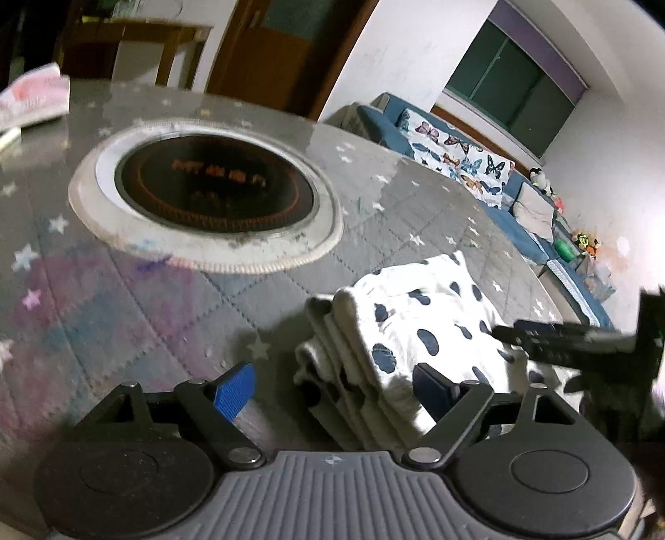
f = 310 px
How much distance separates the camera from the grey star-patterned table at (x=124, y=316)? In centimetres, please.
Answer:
Somewhere near 16.0 cm.
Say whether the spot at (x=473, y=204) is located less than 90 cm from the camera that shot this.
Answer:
Yes
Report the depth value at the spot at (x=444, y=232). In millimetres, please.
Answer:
The depth is 459 mm.
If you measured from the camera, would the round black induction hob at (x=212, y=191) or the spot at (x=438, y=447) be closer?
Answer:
The spot at (x=438, y=447).
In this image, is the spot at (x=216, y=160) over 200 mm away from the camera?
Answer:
Yes
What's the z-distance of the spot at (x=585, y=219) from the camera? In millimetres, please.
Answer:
It's about 2483 mm away.
